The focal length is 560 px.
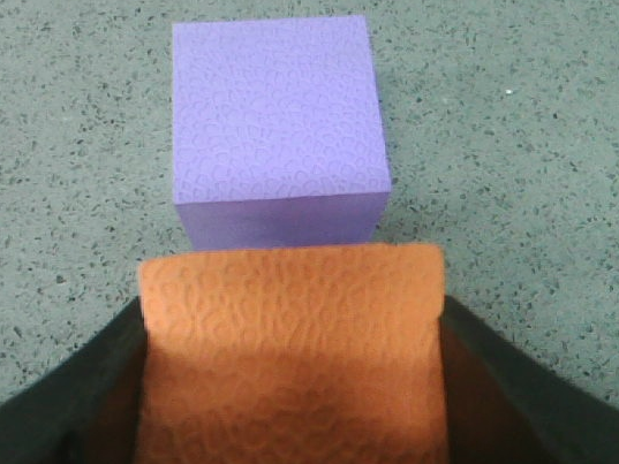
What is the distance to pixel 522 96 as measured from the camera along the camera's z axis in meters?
0.238

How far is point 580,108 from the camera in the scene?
0.237 m

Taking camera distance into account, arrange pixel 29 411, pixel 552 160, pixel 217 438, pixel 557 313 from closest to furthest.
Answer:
pixel 29 411 < pixel 217 438 < pixel 557 313 < pixel 552 160

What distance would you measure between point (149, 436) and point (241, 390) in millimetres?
17

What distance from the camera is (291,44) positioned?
172mm

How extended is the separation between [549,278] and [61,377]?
17.8 centimetres

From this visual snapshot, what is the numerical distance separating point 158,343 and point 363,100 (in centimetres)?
9.8

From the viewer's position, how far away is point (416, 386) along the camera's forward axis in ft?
0.334

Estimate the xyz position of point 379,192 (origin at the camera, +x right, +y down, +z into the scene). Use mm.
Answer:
(19, -11, 156)

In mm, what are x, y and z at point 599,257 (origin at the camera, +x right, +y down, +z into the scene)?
(107, 9, 215)

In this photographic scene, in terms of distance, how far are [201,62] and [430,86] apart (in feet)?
0.360

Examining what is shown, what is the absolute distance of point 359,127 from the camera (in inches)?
6.39

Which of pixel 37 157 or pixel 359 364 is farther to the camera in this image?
pixel 37 157

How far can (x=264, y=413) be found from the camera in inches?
3.84

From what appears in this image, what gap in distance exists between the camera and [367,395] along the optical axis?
100 millimetres

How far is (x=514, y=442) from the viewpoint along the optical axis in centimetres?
7.9

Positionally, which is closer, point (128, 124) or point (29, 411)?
point (29, 411)

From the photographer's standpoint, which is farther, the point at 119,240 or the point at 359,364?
the point at 119,240

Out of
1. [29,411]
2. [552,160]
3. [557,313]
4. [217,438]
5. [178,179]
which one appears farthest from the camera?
[552,160]

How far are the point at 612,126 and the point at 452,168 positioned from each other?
0.070 meters

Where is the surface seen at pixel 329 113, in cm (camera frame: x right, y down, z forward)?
(0.6, -3.5, 16.4)

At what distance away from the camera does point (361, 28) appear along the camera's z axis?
17.5 centimetres

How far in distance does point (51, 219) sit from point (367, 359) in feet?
0.508
